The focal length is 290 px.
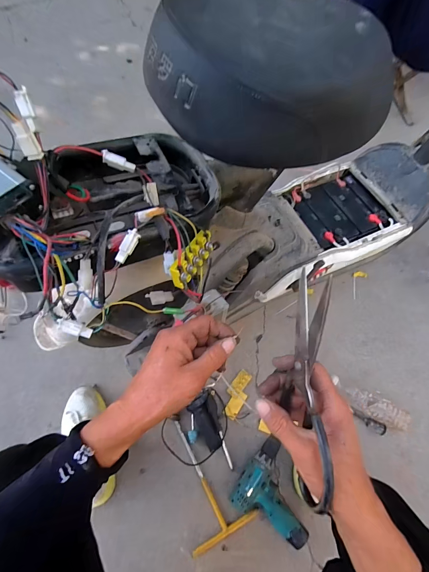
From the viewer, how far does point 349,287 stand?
98.9 cm

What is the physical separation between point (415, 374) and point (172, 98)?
39.24 inches

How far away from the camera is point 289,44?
26.1 cm

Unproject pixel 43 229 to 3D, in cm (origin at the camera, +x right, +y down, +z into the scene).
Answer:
(-17.4, -5.7, 29.8)

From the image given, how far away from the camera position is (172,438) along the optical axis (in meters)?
0.764

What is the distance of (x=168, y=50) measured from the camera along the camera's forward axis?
0.260 meters

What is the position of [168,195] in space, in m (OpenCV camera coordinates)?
(-0.059, -0.116, 0.374)

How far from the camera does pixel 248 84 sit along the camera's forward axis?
241 millimetres

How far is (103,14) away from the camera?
1584mm

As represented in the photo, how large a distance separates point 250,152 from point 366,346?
83.1cm

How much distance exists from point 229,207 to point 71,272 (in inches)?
10.99

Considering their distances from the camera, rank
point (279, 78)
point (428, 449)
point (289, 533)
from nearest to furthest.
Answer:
point (279, 78) < point (289, 533) < point (428, 449)

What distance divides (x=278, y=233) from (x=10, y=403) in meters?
0.811

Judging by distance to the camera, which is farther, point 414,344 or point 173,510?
point 414,344

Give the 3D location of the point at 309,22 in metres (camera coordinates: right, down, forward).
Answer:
(0.093, -0.258, 0.286)

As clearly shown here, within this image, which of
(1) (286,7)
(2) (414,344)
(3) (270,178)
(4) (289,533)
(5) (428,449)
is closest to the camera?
(1) (286,7)

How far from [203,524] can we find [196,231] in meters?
0.714

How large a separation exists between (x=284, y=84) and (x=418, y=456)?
97.3 cm

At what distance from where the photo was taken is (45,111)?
1315 millimetres

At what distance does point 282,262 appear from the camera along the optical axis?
636 millimetres

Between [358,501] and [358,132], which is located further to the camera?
[358,132]

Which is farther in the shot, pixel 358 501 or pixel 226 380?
pixel 226 380

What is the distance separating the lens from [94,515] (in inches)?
26.25
